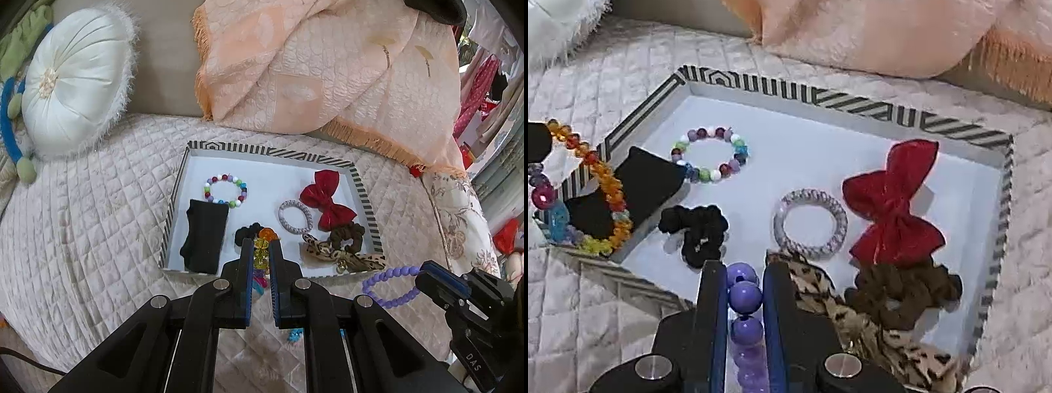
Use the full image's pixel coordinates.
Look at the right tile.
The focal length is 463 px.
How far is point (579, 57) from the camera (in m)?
0.609
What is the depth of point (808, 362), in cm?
7.8
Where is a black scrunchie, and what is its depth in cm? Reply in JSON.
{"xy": [695, 231], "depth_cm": 32.8}
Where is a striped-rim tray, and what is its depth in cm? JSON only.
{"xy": [1001, 220], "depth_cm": 28.4}
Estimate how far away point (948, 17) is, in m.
0.379
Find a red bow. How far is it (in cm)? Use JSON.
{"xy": [892, 209], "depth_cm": 31.0}
